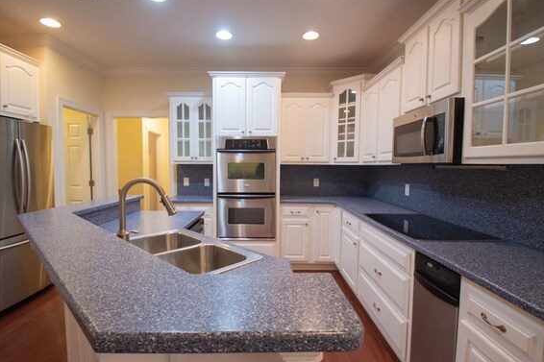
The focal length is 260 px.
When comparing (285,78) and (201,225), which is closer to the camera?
(201,225)

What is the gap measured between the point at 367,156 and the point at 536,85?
180 cm

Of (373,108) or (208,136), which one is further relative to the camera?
(208,136)

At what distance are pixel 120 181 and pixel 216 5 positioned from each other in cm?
381

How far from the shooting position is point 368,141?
297cm

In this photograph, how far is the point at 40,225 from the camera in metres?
1.20

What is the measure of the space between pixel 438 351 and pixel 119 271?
1.57m

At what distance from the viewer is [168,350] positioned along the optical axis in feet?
1.40

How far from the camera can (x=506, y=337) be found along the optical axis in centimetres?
102

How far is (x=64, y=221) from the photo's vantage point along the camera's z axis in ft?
4.18

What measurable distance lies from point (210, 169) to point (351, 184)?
200 centimetres

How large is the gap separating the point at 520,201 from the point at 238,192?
7.76ft

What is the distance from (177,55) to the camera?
3.19 m

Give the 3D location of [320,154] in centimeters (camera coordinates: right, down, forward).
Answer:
(63, -35, 349)

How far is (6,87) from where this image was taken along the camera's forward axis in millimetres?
2270

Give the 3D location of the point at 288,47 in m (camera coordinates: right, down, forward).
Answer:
(0.18, -1.49, 2.99)

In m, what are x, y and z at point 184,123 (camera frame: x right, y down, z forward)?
(-1.16, -0.76, 3.44)

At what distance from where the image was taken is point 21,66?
2.43m

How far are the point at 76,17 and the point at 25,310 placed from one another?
2702mm

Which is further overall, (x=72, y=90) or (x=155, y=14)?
(x=72, y=90)

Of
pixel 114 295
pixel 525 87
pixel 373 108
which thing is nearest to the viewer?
pixel 114 295

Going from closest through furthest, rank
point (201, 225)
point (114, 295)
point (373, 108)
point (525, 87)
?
point (114, 295)
point (525, 87)
point (201, 225)
point (373, 108)

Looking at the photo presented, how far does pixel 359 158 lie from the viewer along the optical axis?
3.16 metres
